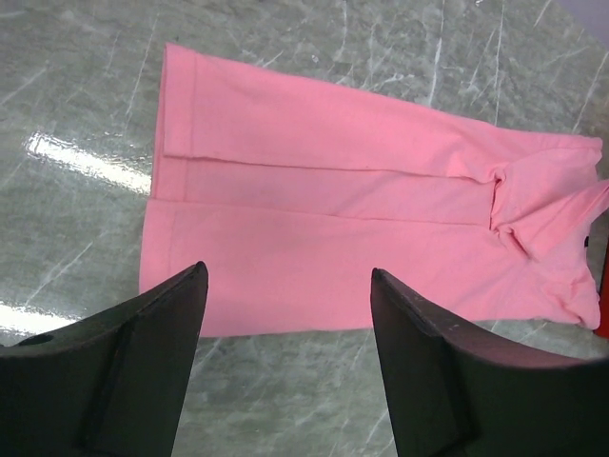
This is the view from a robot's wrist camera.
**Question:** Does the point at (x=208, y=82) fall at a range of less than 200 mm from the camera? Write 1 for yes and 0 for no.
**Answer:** 0

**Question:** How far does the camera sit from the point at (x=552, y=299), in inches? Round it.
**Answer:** Approximately 20 in

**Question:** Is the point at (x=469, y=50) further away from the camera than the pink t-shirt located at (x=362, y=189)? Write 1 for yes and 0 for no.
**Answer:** 1

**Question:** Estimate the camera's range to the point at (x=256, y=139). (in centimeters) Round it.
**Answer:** Approximately 33 cm

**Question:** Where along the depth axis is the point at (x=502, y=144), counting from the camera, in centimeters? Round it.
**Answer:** Approximately 46 cm

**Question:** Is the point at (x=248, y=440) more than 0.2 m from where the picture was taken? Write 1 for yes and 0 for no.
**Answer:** 1

